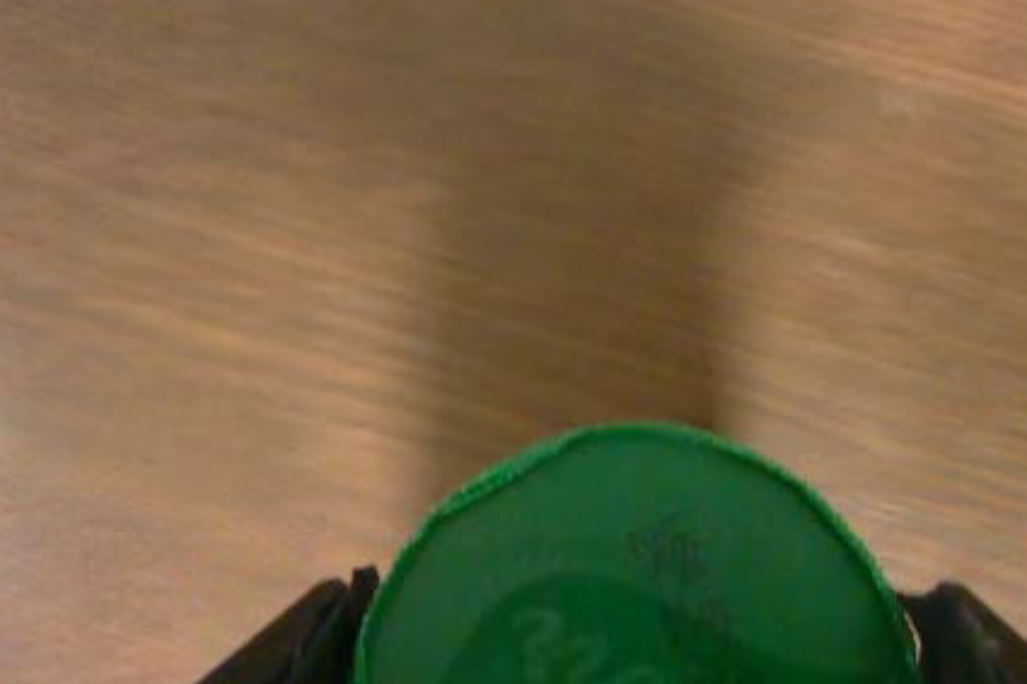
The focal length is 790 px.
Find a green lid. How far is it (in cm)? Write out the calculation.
Location: (639, 629)
Edge pixels: (373, 604), (897, 604)
Apparent span = 897 - 373 = 524 px
True span: about 5.5 cm
Depth = focal length * true span / apparent span = 790 * 5.5 / 524 = 8.3 cm
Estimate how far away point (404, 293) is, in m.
0.167
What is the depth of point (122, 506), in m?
0.171
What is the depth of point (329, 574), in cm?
17.2
